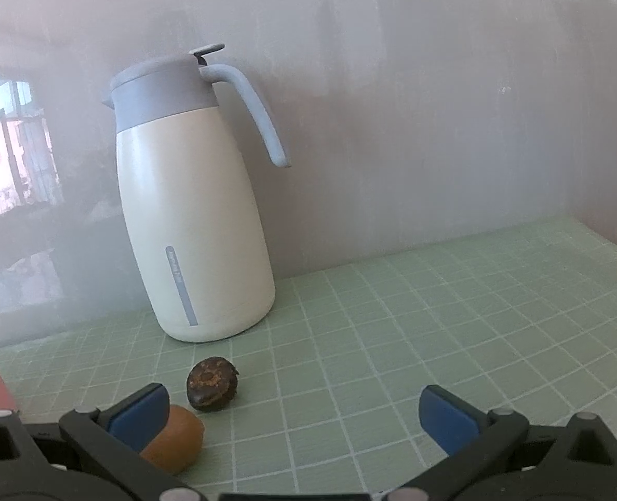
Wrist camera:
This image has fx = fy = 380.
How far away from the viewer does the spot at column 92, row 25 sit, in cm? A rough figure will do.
Close to 35 cm.
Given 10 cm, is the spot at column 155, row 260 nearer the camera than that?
No
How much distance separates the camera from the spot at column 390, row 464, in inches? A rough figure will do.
It's 8 in away.
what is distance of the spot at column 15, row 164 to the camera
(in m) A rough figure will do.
It's about 0.38 m away.
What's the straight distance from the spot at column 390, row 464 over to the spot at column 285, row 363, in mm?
About 131 mm apart.
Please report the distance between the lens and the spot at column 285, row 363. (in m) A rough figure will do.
Its depth is about 0.30 m.
